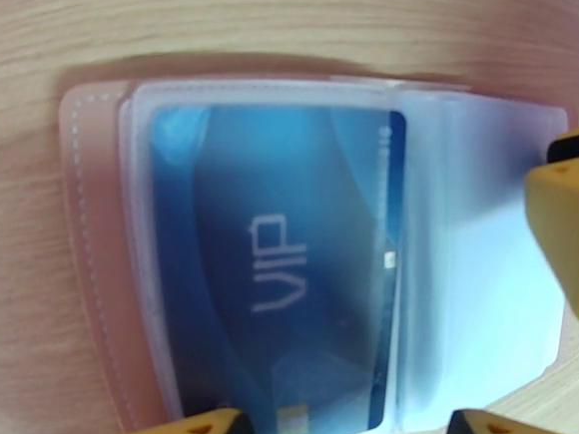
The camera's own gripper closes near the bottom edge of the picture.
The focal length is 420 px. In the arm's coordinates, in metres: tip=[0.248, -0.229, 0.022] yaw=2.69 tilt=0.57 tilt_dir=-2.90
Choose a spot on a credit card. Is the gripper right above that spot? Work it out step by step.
Credit card: pixel (279, 238)
Spot straight below the gripper: (332, 407)
Offset right in the image: about -0.014 m
Offset up in the image: about 0.045 m
Image right, in the arm's axes = (cos(yaw), sin(yaw)) = (cos(2.69), sin(2.69)) = (-0.900, 0.436)
Image up, in the arm's axes = (-sin(yaw), cos(yaw)) = (-0.436, -0.900)
Move = offset right * image right + offset up * image up = -0.014 * (-0.900, 0.436) + 0.045 * (-0.436, -0.900) = (-0.007, -0.047) m
New position = tip + move = (0.248, -0.229) + (-0.007, -0.047) = (0.241, -0.276) m
Length of the move = sqrt((-0.007)^2 + (-0.047)^2) = 0.048 m
Lined up (within 0.02 m)? 0.048 >= 0.02, so no
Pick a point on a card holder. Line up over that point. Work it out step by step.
Card holder: pixel (89, 238)
Spot straight below the gripper: (332, 407)
Offset right in the image: about -0.054 m
Offset up in the image: about 0.046 m
Image right, in the arm's axes = (cos(yaw), sin(yaw)) = (cos(2.69), sin(2.69)) = (-0.900, 0.436)
Image up, in the arm's axes = (-sin(yaw), cos(yaw)) = (-0.436, -0.900)
Move = offset right * image right + offset up * image up = -0.054 * (-0.900, 0.436) + 0.046 * (-0.436, -0.900) = (0.029, -0.065) m
New position = tip + move = (0.248, -0.229) + (0.029, -0.065) = (0.277, -0.294) m
Length of the move = sqrt(0.029^2 + (-0.065)^2) = 0.071 m
Lined up before the move (within 0.02 m)? 0.071 >= 0.02, so no
